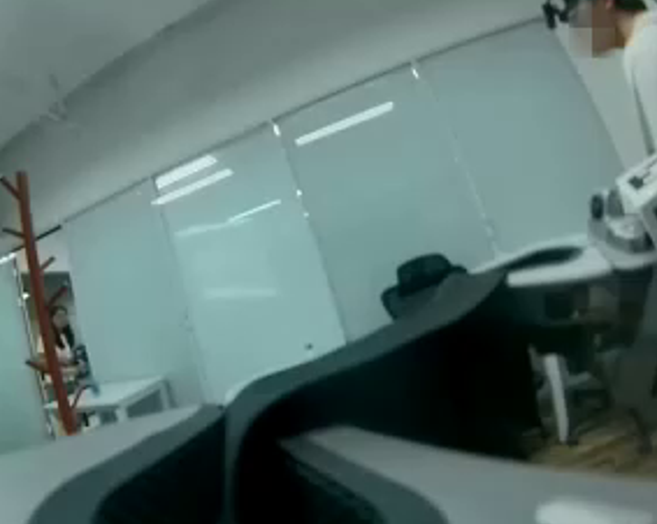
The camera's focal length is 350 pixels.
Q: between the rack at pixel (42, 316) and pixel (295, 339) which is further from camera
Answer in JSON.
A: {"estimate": "pixel (295, 339)"}
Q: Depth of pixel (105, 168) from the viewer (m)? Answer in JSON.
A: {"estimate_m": 2.73}
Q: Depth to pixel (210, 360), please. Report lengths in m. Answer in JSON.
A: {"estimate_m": 2.62}
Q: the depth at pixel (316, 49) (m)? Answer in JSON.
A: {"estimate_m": 2.53}
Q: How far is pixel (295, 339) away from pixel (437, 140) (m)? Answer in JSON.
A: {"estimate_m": 1.74}
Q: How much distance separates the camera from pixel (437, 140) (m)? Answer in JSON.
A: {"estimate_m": 2.47}
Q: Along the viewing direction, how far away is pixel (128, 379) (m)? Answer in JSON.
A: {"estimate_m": 2.71}
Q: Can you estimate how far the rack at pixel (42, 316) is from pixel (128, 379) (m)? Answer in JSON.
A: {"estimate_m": 2.39}
